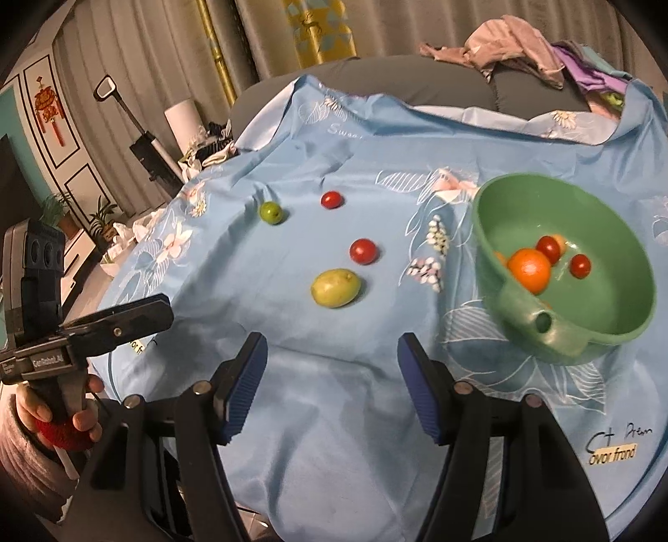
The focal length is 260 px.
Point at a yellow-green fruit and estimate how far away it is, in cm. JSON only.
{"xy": [335, 288], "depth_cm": 22.4}
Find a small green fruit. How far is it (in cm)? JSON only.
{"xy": [270, 209], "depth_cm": 35.1}
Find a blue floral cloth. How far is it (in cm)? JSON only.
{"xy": [332, 454], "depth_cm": 14.9}
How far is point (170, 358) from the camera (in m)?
0.223
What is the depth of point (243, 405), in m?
0.077
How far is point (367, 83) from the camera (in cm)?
48.8
